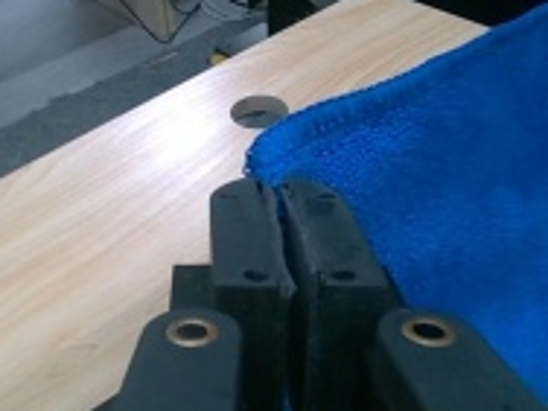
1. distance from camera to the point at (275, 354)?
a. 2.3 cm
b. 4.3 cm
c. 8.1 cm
c
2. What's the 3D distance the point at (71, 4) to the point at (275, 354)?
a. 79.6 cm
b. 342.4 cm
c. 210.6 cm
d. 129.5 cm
c
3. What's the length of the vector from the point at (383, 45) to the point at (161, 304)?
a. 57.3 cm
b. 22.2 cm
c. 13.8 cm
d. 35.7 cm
d
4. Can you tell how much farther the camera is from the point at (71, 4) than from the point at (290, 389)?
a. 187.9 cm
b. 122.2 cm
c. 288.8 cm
a
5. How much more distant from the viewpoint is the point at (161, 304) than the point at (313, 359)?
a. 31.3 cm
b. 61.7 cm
a
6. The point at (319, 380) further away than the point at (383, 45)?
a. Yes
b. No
b
